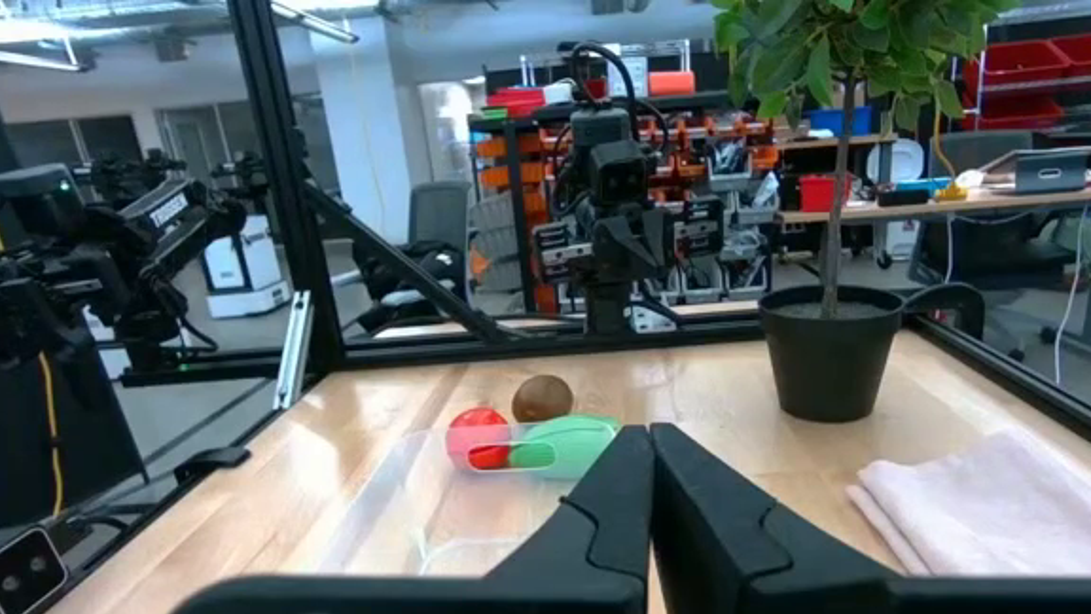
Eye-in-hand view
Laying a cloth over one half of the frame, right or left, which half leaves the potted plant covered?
Right

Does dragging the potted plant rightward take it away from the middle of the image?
Yes

